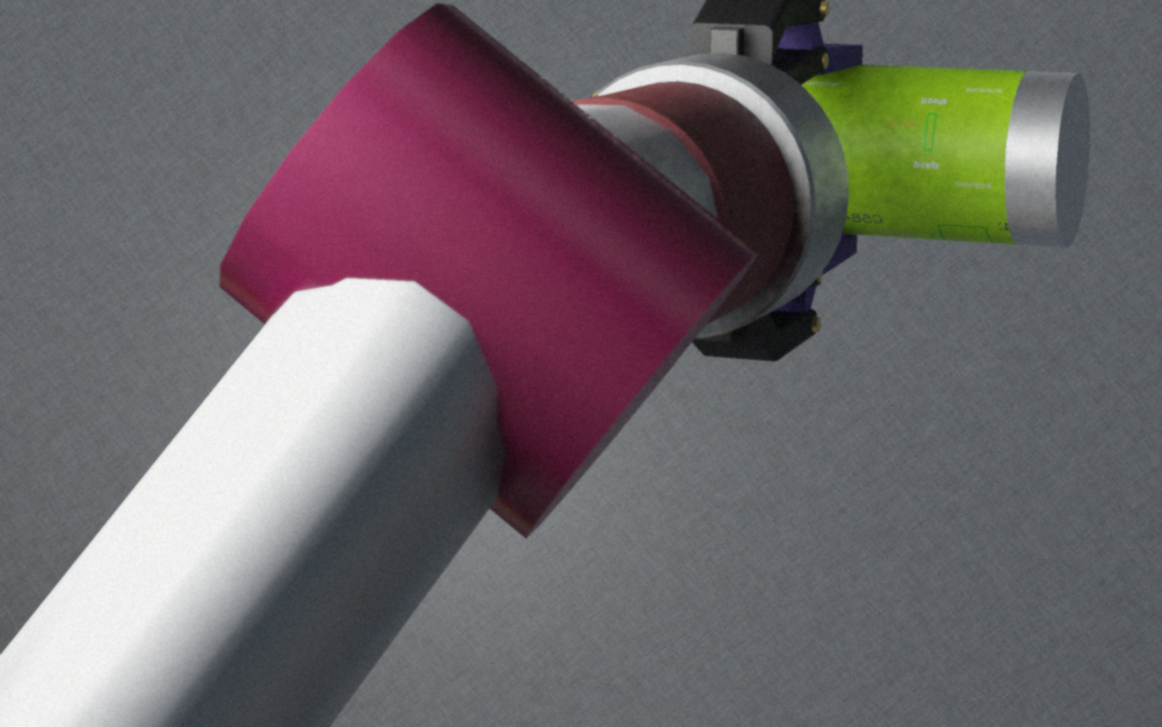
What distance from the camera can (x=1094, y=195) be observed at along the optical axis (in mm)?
1828

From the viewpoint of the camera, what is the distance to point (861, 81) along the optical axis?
0.856 meters

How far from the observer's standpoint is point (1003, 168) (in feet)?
2.731

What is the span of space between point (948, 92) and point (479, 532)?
3.280 feet

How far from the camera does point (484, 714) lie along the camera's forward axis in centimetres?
180.1

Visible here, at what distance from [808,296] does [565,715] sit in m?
1.002

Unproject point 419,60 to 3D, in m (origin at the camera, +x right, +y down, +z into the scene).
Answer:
(-0.034, -0.064, 0.595)

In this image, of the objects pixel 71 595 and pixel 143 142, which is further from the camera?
pixel 143 142

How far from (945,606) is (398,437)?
1268mm

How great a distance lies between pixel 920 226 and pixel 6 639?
1084mm

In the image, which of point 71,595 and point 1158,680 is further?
point 1158,680

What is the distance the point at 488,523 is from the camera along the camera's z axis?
181.1 cm

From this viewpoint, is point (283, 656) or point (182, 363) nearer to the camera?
point (283, 656)

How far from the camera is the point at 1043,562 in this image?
5.932 feet

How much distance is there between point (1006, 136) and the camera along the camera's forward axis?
2.730 feet

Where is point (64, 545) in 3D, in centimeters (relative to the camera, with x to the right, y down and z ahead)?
(-33.2, 11.7, 181.0)

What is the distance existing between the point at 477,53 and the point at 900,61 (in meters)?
1.257

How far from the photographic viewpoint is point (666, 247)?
23.33 inches

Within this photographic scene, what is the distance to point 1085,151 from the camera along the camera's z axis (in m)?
0.868

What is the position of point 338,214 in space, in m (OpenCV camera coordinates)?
(-0.051, -0.031, 0.588)

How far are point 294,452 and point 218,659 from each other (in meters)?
0.046
